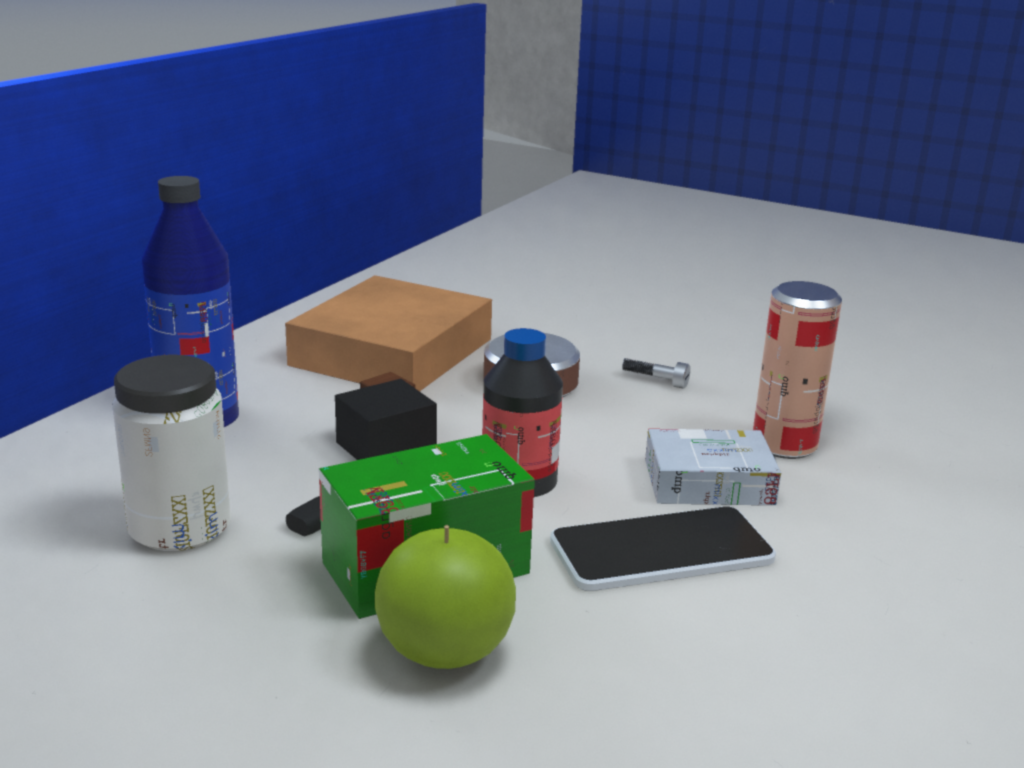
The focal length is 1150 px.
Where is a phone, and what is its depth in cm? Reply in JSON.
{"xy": [660, 548], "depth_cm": 77.8}
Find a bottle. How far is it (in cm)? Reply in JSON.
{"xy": [190, 288], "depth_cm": 87.5}
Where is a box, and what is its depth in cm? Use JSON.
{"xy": [389, 332], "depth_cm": 101.9}
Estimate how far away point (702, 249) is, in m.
1.410
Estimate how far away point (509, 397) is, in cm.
81.6
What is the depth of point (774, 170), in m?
1.602
